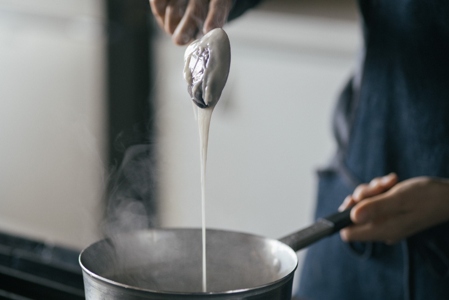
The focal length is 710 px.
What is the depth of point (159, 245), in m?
0.744
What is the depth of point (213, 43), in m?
0.703
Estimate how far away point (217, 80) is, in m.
0.702
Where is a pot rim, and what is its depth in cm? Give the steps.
Location: (191, 294)
Edges: (80, 265), (293, 270)
Apparent size = sqrt((293 - 80)^2 + (270 - 265)^2) = 213 px
True size: about 18.7 cm
Depth = focal length * true size / apparent size = 710 * 18.7 / 213 = 62.3 cm
